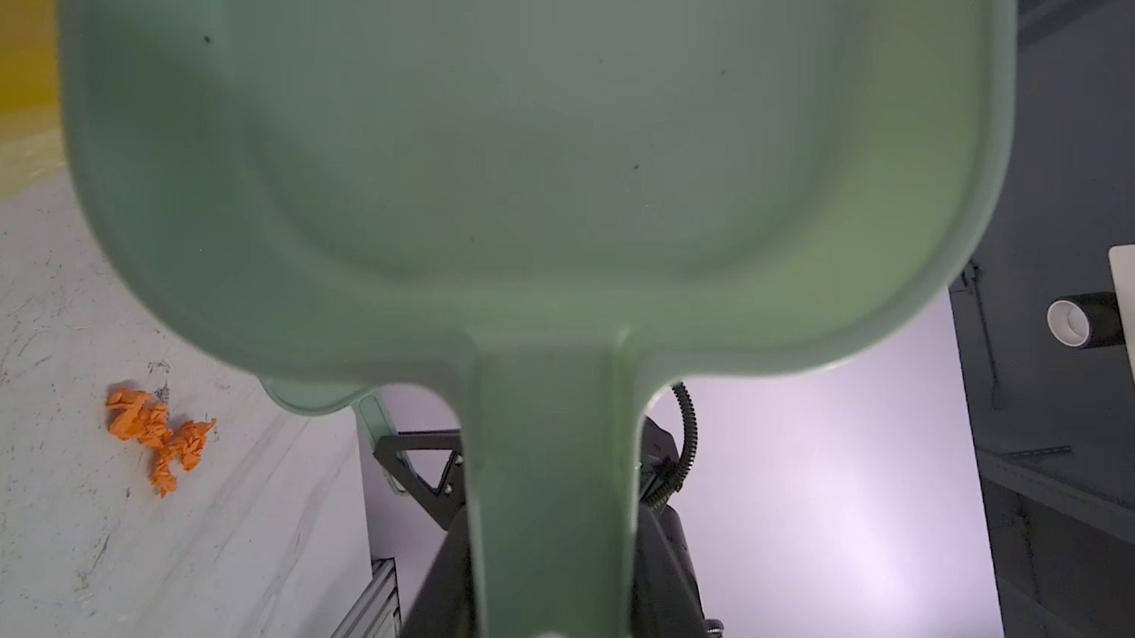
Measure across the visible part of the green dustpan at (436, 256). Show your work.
Physical size ≈ 12.4 cm
Opposite edges: (109, 256), (965, 256)
Apparent size = 965 − 109 = 856 px
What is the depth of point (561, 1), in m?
0.09
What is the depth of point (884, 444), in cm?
77.7
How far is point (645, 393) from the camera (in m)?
0.07
